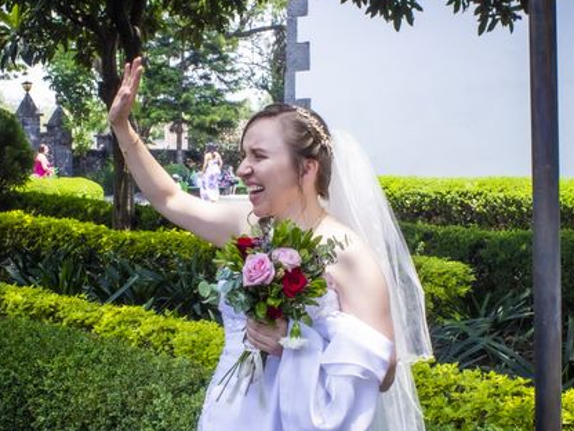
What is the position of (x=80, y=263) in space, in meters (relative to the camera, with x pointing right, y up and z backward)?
(-1.84, -0.42, -7.71)

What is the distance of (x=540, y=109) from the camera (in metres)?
3.18

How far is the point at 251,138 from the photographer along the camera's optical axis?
98.6 inches

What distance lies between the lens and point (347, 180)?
266cm

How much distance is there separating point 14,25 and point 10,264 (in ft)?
15.2

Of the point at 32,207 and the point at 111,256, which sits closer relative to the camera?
the point at 111,256

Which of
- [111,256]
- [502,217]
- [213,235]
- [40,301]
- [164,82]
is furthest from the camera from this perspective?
[164,82]

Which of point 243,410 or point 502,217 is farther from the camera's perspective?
point 502,217

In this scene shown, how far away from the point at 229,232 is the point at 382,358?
0.78 metres

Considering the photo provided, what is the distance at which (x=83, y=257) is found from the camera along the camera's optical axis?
8279 millimetres

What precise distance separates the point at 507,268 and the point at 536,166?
484 centimetres

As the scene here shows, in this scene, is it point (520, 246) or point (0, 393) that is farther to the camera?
point (520, 246)

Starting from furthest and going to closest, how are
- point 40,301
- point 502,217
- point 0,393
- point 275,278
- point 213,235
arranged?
point 502,217
point 40,301
point 0,393
point 213,235
point 275,278

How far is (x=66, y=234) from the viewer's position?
8.59 m

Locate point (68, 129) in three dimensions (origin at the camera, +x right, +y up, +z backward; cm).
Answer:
(-897, 353, -3559)

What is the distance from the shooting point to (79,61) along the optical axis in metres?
11.9

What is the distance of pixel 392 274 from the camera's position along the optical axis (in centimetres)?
270

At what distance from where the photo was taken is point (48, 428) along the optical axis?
3.93 m

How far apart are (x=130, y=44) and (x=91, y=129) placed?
99.8 feet

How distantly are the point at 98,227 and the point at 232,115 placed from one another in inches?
1123

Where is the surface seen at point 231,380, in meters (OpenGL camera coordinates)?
(-0.16, -0.48, -2.48)

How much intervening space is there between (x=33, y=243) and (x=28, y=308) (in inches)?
143

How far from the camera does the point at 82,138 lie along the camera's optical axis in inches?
1429
